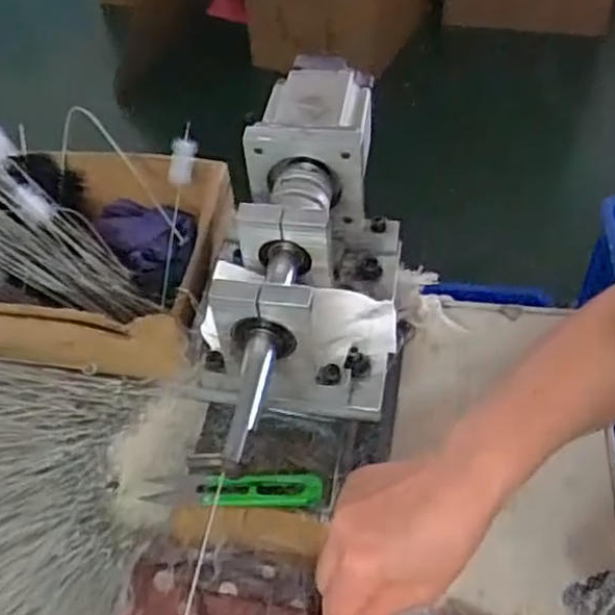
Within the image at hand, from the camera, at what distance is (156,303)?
0.60 m

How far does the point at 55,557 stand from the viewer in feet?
1.57

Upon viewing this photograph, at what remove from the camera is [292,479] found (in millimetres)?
476

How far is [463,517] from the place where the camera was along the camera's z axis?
0.38 metres

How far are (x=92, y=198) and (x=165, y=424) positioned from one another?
247 millimetres

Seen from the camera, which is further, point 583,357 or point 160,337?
point 160,337

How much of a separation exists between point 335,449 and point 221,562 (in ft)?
0.37

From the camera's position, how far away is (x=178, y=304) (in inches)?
20.26

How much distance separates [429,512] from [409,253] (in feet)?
7.14

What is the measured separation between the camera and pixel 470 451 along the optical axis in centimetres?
39.1

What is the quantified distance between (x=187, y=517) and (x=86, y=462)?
12.1cm

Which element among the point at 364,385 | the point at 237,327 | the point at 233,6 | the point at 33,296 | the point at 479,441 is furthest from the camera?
the point at 233,6

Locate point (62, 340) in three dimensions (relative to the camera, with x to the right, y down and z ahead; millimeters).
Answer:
(-189, 25, 542)

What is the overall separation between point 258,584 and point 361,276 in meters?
0.24

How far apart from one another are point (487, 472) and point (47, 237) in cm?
41.4

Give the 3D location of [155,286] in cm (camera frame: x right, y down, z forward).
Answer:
(-13.4, -1.9, 61.4)

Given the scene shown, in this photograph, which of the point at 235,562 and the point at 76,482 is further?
the point at 76,482

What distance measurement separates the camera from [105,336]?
525mm

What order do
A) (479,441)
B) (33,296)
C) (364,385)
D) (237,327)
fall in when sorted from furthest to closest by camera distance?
(33,296) > (364,385) > (237,327) > (479,441)

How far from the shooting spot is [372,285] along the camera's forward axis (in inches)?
21.64

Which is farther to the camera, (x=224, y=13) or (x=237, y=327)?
(x=224, y=13)

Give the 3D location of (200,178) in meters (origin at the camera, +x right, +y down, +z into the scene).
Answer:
(-0.098, -0.118, 0.632)

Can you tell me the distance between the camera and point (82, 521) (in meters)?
0.50
